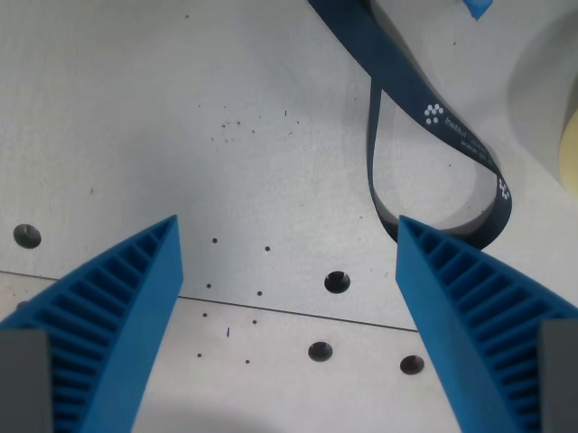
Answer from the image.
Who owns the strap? Can't tell from the photo.
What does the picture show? A gripper with two blue ribbed fingers is above a pale tabletop with drilled holes, where a dark printed strap lies looped near a partly visible pale round object.
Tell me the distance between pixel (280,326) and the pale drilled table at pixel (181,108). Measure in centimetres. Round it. Roughly 17 cm.
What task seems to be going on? The open gripper is over the table, perhaps about to pick up the dark strap, but the exact task isn't clear.
